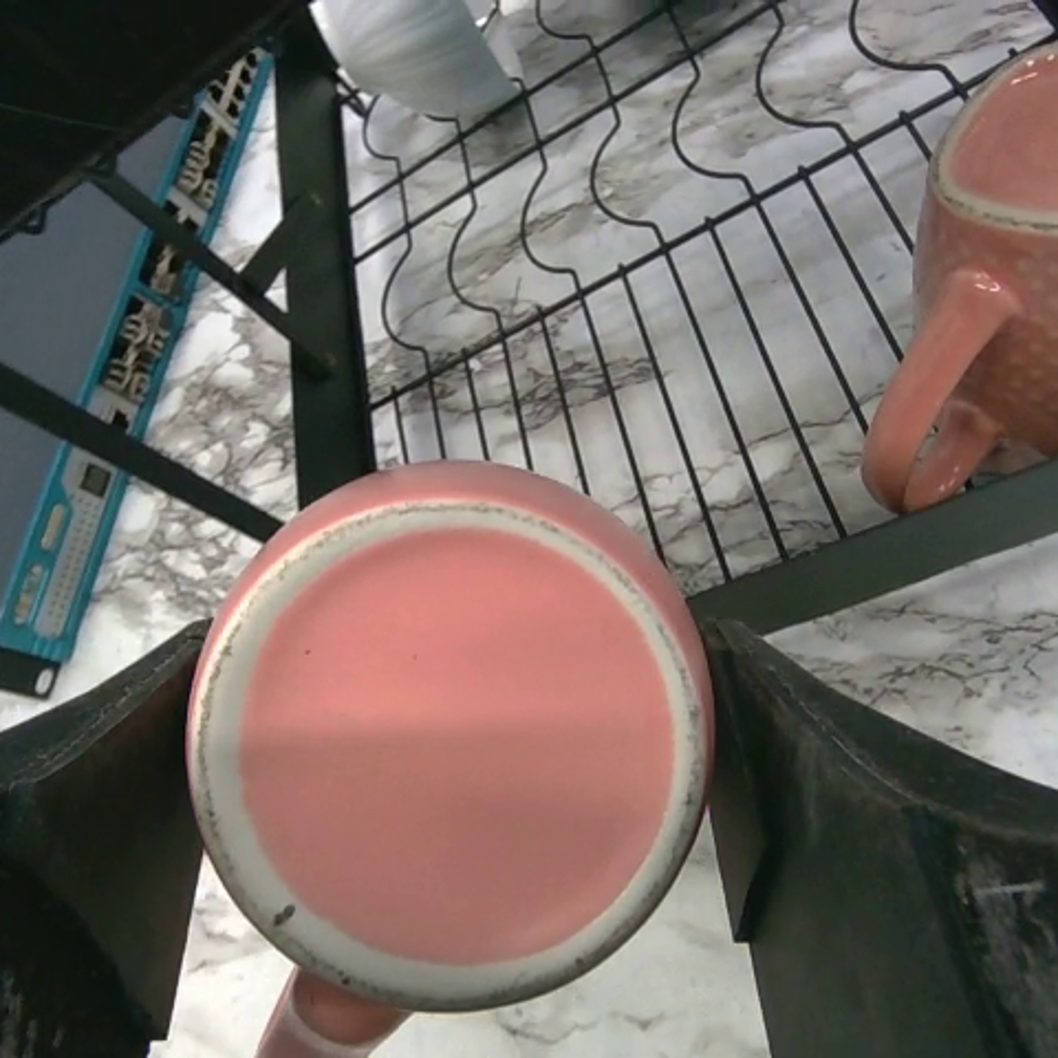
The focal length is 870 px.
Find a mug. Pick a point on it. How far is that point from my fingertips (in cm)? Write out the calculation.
Where the fingertips would meet: pixel (477, 648), depth ≈ 14.9 cm
Mug: pixel (448, 728), depth ≈ 9.3 cm
Ahead = object depth - fingertip depth = 9.3 - 14.9 = -5.6 cm
Right of the fingertips ≈ -0.1 cm
Down from the fingertips ≈ 0.1 cm
Distance = √(ahead² + right² + down²) = √((-5.6)² + (-0.1)² + 0.1²) = 5.6 cm
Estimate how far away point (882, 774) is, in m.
0.083
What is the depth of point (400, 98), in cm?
39.9
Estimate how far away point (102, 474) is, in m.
0.472
